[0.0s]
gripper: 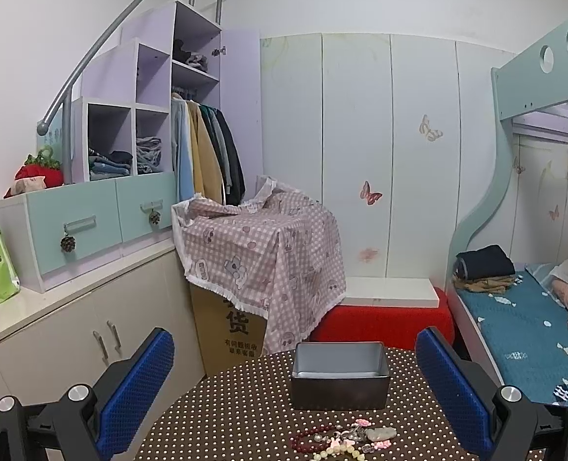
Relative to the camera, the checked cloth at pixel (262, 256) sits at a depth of one hundred six centimetres.
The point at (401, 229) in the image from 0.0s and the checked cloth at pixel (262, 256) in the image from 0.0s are ninety-seven centimetres apart.
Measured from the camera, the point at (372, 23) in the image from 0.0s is one hundred forty-four centimetres away.
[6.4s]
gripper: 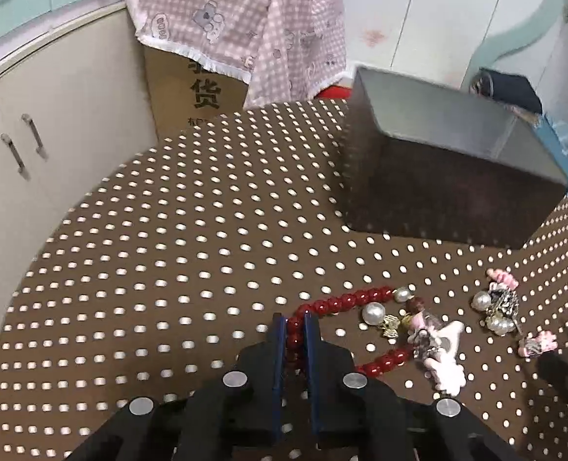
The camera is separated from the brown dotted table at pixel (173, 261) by sixteen centimetres.
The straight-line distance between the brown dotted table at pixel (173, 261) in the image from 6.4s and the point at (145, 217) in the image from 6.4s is four centimetres.
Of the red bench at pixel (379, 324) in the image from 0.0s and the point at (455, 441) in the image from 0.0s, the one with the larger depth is the red bench at pixel (379, 324) in the image from 0.0s.
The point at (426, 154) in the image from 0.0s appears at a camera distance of one hundred fifty-three centimetres.
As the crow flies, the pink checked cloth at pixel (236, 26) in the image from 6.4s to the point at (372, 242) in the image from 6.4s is sixty-nine centimetres.
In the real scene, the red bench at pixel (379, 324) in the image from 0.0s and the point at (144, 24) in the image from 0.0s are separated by two hundred centimetres, point to point.
